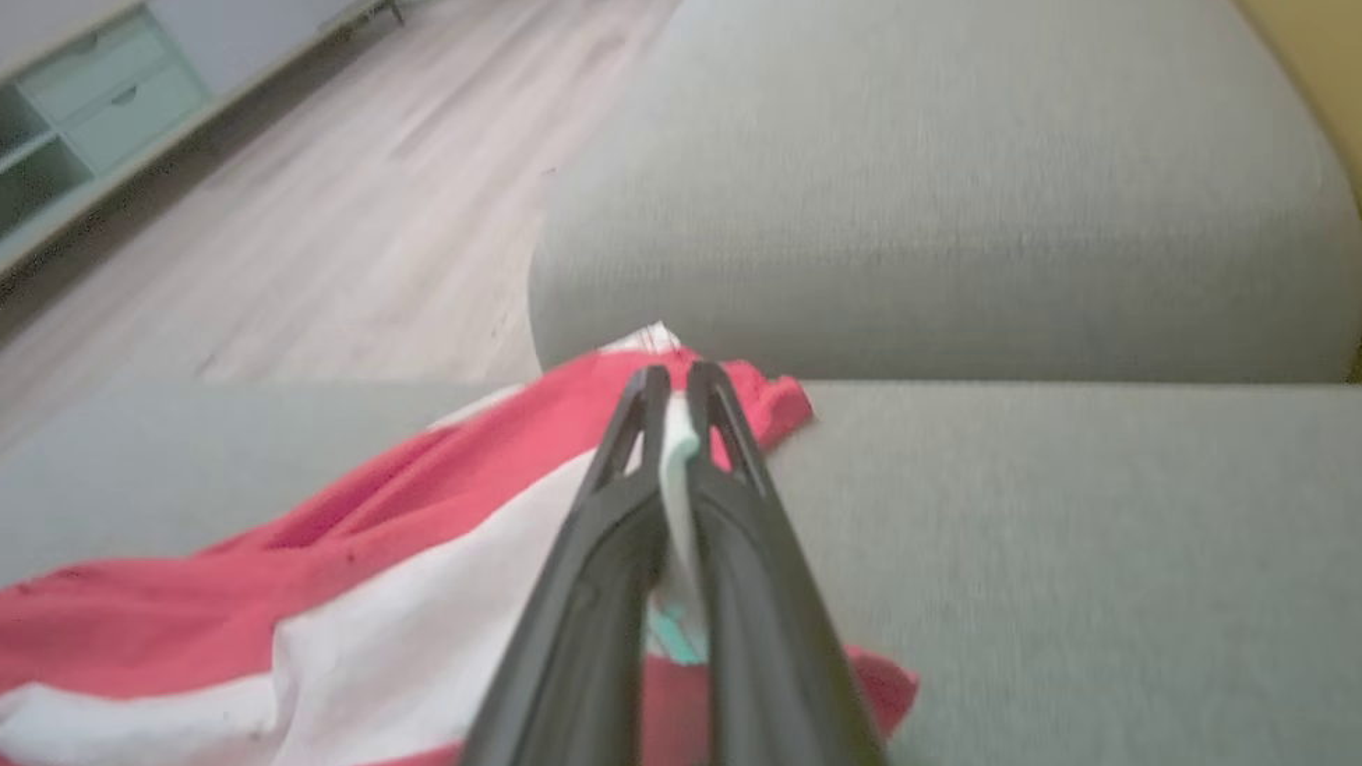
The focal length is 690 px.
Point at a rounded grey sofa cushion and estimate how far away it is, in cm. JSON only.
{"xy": [958, 162], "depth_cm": 44.1}
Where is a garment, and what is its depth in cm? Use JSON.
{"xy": [151, 643], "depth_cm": 20.2}
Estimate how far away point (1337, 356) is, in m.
0.383
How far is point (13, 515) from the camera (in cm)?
43.8
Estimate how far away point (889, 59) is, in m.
0.544
